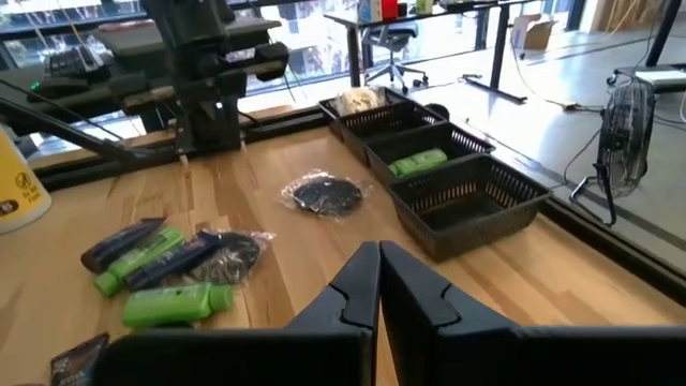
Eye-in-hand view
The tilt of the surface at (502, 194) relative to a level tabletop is 76 degrees.
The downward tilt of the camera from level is 35 degrees.
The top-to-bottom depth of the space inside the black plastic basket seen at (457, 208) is 5.2 centimetres.
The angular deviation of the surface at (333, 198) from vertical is 89 degrees.
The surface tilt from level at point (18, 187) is 88 degrees.
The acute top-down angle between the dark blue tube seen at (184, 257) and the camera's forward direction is 41 degrees.
